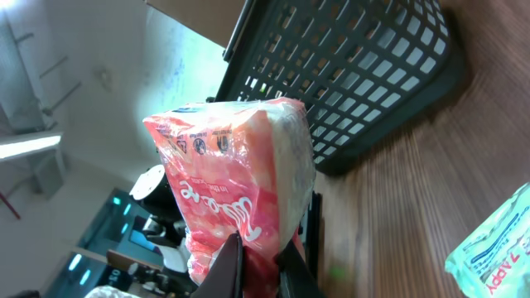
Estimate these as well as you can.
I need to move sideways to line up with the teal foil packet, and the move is 0.158m to the right.
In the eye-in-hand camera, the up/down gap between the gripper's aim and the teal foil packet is 0.078m down.
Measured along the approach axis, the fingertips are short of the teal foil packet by 0.065m.
